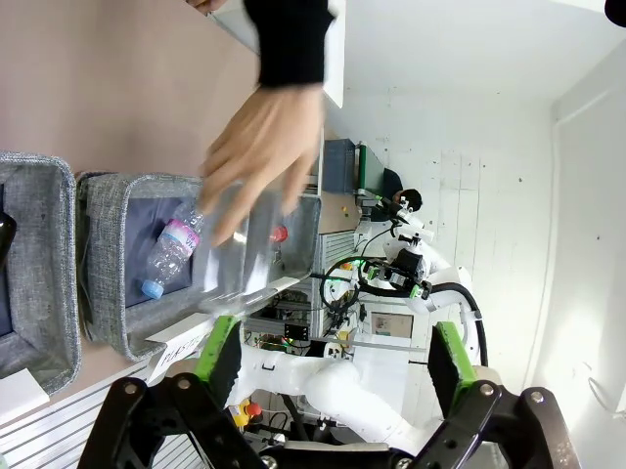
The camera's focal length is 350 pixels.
From the look of it, the spot at (519, 26) is 174 cm from the camera.
The camera depth at the spot at (580, 337) is 215 cm.
The photo places the spot at (320, 398) at a depth of 81 cm.
A straight line from the spot at (401, 175) to the spot at (519, 26) would be 191 cm long.
From the look of it, the spot at (434, 204) is 333 cm from the camera.
